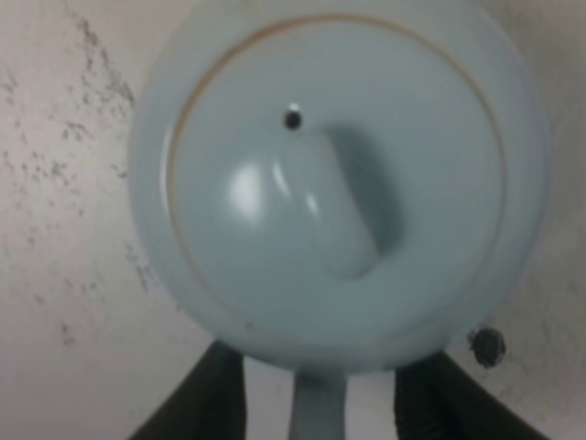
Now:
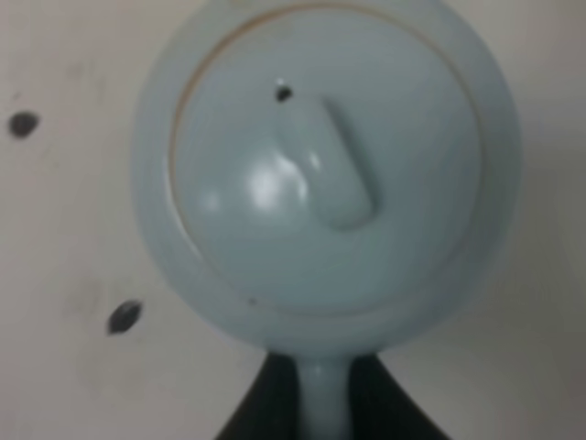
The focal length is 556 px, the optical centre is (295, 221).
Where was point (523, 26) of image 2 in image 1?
out of view
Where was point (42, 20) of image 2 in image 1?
out of view
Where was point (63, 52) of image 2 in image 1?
out of view
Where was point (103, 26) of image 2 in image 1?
out of view
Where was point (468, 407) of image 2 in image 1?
out of view
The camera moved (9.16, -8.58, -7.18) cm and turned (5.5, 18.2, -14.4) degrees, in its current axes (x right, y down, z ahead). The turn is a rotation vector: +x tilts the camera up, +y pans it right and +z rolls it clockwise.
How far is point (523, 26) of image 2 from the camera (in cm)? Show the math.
In image 1: out of view, so can't triangulate
Estimated depth ~ 24.2 cm
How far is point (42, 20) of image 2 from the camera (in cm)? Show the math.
In image 1: out of view, so can't triangulate
Estimated depth ~ 20.5 cm
